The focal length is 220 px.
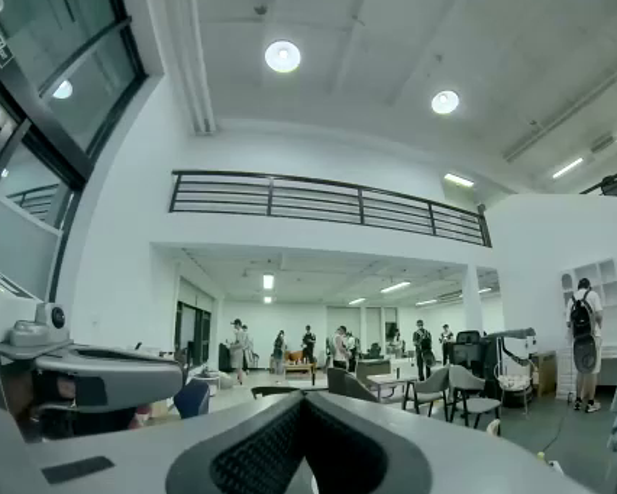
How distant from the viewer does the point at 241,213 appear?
132.52 inches

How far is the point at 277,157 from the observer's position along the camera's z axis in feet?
13.301

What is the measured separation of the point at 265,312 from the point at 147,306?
4049 mm

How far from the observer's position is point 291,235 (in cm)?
323.2

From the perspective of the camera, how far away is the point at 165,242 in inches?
112.61

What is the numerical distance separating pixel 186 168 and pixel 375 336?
6.552m

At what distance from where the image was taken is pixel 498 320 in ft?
15.846

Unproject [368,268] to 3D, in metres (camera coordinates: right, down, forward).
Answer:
(1.276, 0.443, 4.518)

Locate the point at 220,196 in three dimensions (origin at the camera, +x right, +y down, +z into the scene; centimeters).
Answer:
(-143.7, -86.7, 347.7)

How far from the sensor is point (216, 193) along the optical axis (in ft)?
11.346

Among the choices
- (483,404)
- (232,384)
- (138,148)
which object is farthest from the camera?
(232,384)

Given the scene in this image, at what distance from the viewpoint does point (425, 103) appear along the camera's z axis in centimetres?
447.4

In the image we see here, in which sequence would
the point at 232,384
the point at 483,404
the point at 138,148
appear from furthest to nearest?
1. the point at 232,384
2. the point at 138,148
3. the point at 483,404

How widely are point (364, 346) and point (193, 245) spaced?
5494 mm

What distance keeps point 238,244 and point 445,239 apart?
12.140ft

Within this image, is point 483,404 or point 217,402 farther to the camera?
point 217,402

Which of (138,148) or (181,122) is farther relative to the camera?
(181,122)

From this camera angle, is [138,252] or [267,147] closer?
[138,252]

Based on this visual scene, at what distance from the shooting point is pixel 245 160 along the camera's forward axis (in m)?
3.903

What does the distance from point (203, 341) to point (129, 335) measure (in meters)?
3.860

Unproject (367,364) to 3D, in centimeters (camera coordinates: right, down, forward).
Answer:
(149.0, 287.9, 481.5)

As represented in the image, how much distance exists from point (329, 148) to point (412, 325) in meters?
5.514

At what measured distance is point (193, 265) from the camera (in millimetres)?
4544
